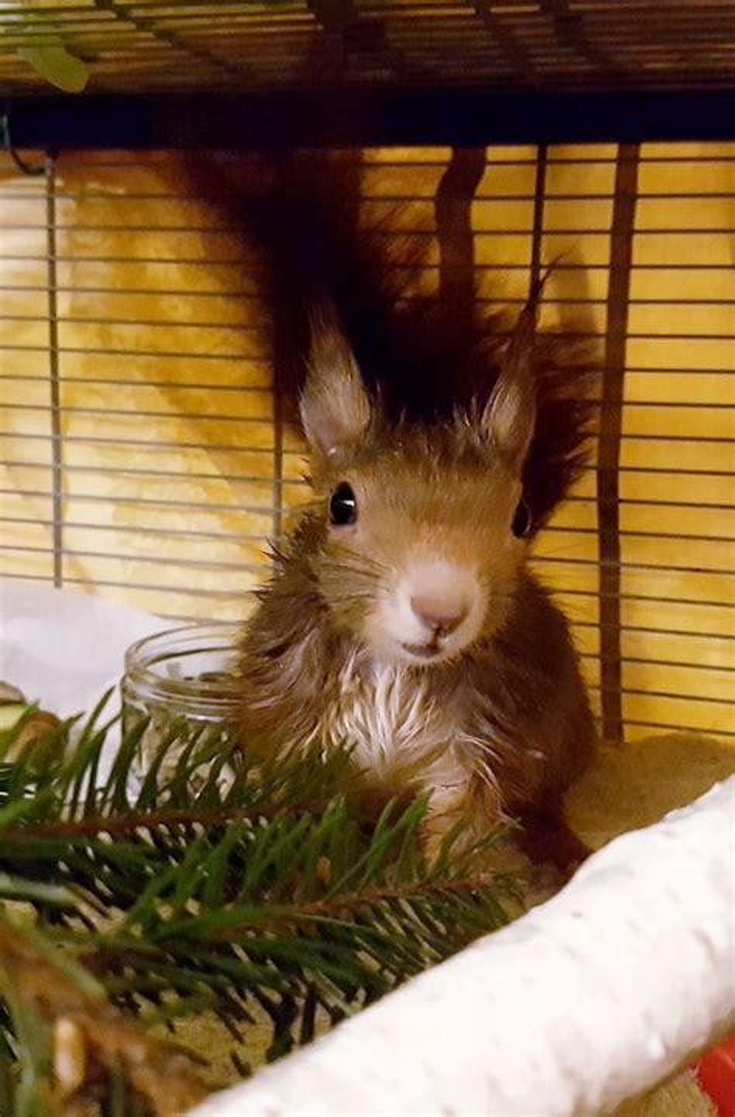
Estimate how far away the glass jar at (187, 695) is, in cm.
49.9
